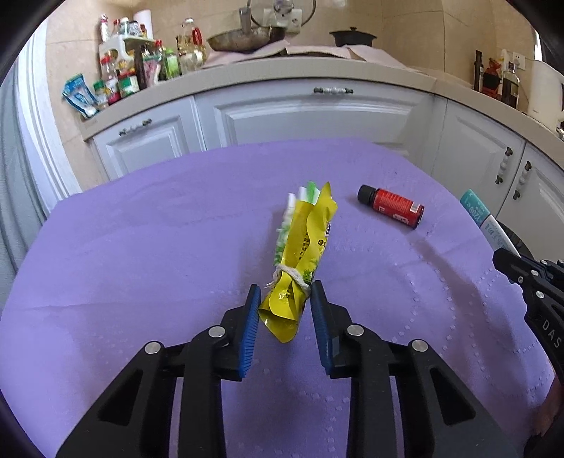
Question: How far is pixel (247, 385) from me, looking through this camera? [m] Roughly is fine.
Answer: It's about 0.10 m away.

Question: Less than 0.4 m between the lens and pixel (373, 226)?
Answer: Yes.

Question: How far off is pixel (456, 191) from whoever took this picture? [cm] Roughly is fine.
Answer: Approximately 57 cm.

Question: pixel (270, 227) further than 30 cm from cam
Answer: No.

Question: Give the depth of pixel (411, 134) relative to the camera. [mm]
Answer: I'd say 630 mm.

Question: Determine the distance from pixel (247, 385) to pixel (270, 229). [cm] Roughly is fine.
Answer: That's roughly 13 cm.

